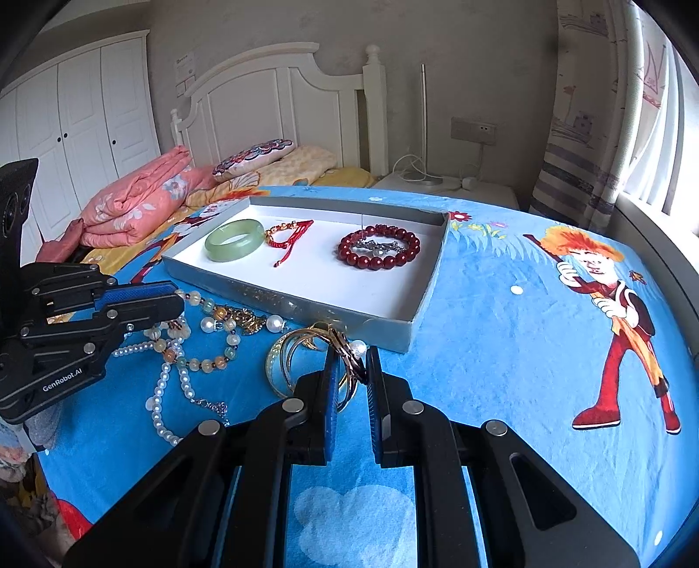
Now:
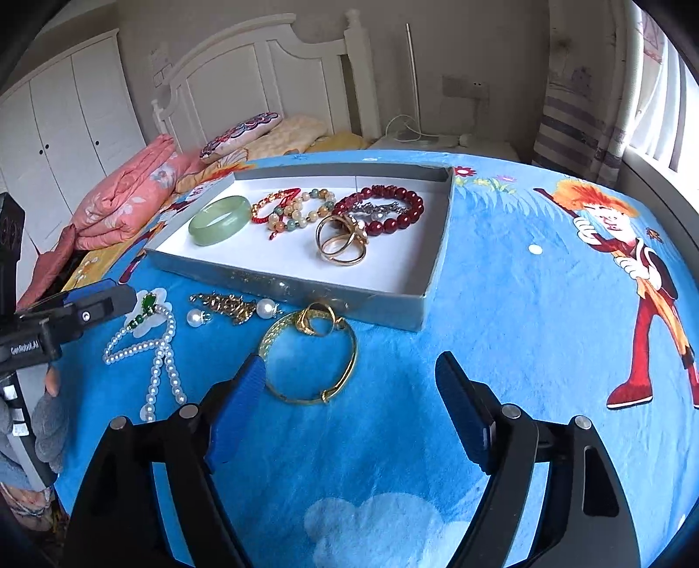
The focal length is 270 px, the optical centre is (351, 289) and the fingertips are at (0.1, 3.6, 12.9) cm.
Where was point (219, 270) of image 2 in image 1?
[234, 285]
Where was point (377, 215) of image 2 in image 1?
[378, 251]
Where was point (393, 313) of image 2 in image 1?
[385, 336]
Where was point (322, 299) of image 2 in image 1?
[325, 320]
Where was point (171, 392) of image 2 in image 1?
[180, 387]
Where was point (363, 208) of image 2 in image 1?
[366, 244]
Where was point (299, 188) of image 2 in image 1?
[312, 220]
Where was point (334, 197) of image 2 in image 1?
[341, 232]
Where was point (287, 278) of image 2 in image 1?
[296, 298]
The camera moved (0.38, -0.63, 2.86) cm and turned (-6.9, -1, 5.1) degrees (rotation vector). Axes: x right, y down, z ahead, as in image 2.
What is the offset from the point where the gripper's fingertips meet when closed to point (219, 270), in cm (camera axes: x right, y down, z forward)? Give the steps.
Same point in image 1: (234, 285)
Lens distortion: too large to triangulate
Depth by eye ≈ 18.4 cm
Right of the camera ≈ -9.9 cm
Down from the camera ≈ -1.4 cm
Offset = (right, down, depth) - fingertips = (-9.9, -1.4, 18.4) - (0.1, 3.6, 12.9) = (-10.0, -5.0, 5.5) cm
Between the fingers? no
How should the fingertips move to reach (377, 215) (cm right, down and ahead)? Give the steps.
Same point in image 1: (378, 251)
Lens distortion: small
With the camera's turn undone = (378, 251) rotated by (6.9, 1, -5.1) degrees = (378, 214)
Disparity in x = 378 - 377 = 1 px, too small to triangulate
Depth by eye ≈ 22.3 cm
Right of the camera ≈ 2.2 cm
Down from the camera ≈ -6.3 cm
Offset = (right, down, depth) - fingertips = (2.2, -6.3, 22.3) - (0.1, 3.6, 12.9) = (2.1, -9.9, 9.4) cm
Between the fingers? no
